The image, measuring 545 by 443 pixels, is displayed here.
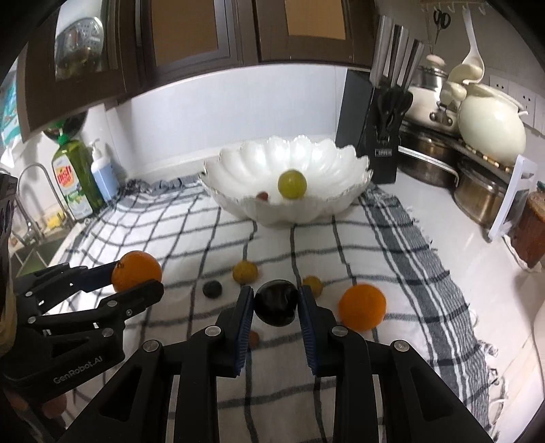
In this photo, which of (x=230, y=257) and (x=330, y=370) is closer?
(x=330, y=370)

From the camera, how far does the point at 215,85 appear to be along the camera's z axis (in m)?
0.369

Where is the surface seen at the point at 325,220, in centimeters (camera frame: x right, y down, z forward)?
(7.2, -2.0, 29.9)

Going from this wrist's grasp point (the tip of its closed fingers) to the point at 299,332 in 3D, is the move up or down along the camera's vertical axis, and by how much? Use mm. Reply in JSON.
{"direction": "down", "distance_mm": 53}

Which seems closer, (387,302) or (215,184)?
(387,302)

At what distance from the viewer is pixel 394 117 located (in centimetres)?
28.4

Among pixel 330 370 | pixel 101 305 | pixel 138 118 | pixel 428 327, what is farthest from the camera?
pixel 138 118

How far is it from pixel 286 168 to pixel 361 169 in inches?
6.53

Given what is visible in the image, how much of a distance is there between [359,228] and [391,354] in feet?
0.783

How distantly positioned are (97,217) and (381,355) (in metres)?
0.563

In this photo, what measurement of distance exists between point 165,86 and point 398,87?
1.570 ft

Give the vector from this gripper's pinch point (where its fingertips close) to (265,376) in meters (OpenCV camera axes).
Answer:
(-0.010, 0.082, 0.017)

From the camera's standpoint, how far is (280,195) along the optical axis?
34.5cm

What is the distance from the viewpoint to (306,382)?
139 millimetres

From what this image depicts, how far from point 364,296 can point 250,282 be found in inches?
4.66

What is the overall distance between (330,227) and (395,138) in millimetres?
238

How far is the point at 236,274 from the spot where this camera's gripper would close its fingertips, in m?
0.100

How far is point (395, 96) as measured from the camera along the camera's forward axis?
0.243m

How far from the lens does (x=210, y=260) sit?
0.844 ft

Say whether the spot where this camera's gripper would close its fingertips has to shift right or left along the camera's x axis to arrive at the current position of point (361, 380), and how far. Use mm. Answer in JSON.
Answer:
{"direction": "right", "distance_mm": 25}

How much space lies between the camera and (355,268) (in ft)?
0.751

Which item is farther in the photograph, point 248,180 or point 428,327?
point 248,180

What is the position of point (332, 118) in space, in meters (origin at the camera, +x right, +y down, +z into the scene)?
(0.143, -0.293, 0.458)

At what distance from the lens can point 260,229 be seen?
0.297m

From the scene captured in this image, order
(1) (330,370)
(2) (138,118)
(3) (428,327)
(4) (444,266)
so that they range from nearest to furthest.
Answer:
(1) (330,370), (3) (428,327), (4) (444,266), (2) (138,118)

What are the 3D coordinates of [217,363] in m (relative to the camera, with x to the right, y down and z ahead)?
(-0.021, 0.047, 0.064)

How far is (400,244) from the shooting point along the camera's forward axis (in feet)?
0.818
